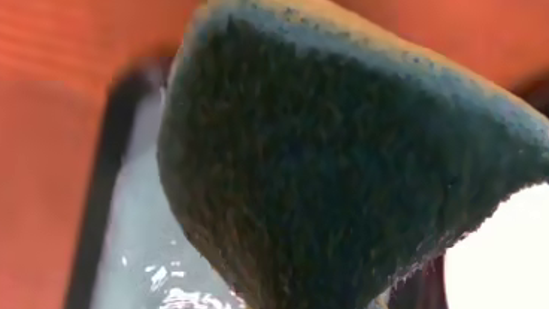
Point to the sponge, then give the depth in millimetres. Format: JSON -> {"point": [318, 173], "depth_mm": 73}
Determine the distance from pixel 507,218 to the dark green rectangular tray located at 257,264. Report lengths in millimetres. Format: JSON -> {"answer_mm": null}
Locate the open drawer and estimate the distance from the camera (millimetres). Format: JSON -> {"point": null, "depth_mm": null}
